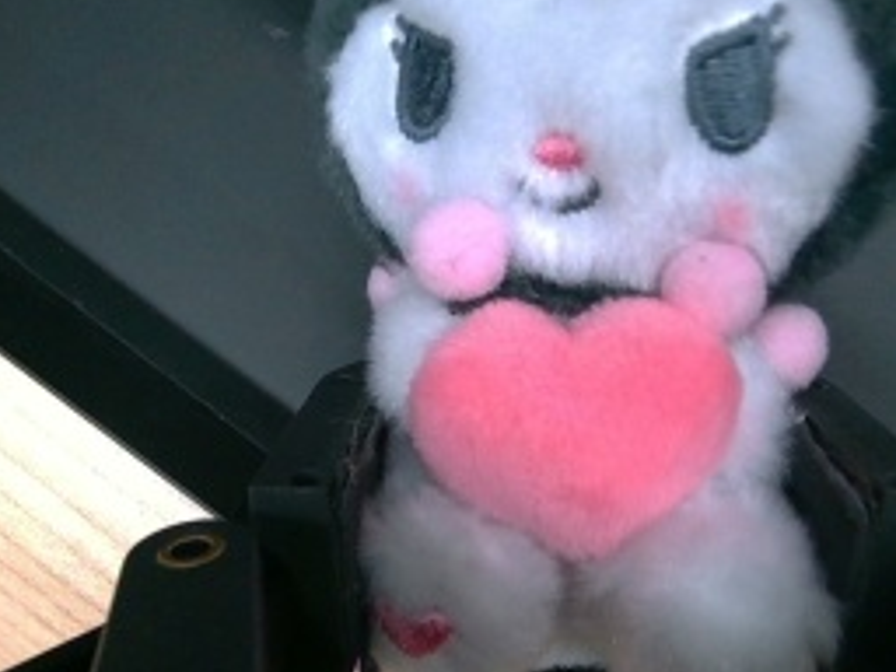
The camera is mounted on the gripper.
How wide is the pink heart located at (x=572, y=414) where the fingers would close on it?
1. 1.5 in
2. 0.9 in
2. 0.9 in
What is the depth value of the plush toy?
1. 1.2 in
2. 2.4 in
2. 2.4 in
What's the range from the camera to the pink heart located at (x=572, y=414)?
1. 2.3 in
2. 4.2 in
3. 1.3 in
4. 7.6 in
1. 2.3 in
